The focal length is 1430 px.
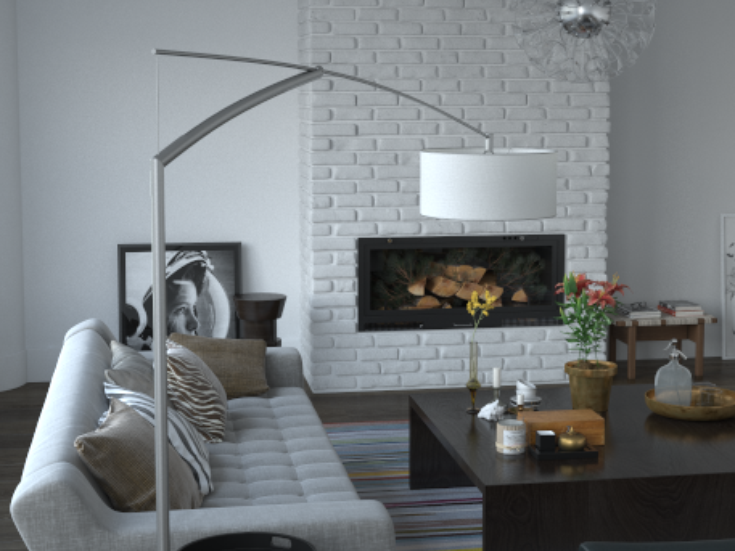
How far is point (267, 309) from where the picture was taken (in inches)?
289

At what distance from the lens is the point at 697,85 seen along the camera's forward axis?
847 centimetres

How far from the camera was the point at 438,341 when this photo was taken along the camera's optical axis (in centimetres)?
782

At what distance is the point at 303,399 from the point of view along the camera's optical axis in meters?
5.80

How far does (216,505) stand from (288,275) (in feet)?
12.9

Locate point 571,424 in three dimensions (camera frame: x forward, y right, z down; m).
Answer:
(5.00, 0.72, 0.52)

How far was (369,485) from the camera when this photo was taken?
5.96m

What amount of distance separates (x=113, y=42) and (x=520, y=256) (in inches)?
100

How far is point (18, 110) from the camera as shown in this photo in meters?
7.90

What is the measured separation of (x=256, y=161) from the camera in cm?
814

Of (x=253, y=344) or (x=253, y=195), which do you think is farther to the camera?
(x=253, y=195)

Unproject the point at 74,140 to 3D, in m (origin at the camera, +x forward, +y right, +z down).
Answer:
(7.97, -1.62, -0.75)

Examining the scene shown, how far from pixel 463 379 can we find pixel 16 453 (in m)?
2.49

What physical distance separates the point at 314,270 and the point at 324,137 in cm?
71

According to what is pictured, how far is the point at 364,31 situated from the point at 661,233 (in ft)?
7.60

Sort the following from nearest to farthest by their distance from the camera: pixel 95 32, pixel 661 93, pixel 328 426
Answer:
pixel 328 426
pixel 95 32
pixel 661 93

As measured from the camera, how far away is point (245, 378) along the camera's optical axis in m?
5.87

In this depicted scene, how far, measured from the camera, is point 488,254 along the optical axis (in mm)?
7811

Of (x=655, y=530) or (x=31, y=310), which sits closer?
(x=655, y=530)

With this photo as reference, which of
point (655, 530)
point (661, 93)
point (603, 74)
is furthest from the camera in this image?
point (661, 93)

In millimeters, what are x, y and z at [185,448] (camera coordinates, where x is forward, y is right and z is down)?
(4549, -570, 545)

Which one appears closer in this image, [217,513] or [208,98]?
[217,513]

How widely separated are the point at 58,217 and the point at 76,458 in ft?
13.9
